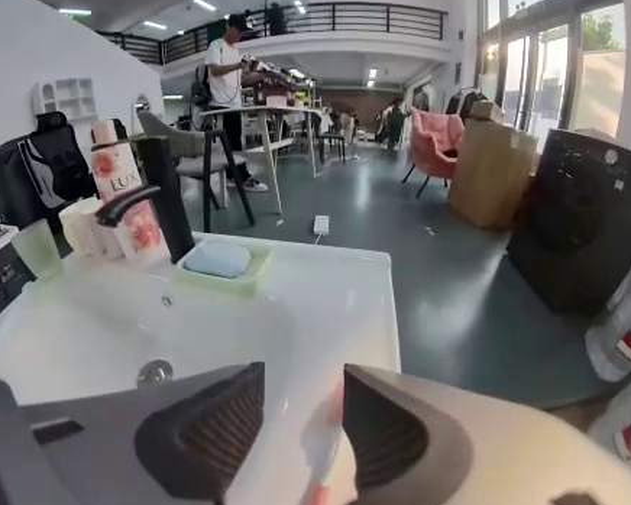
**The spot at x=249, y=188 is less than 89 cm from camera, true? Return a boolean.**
false

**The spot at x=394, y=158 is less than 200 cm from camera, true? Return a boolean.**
false

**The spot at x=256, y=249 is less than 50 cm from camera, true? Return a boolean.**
true

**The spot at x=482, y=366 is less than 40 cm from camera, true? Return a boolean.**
false

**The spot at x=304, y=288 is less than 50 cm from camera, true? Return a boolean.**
true

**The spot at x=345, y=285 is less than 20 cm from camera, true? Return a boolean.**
false

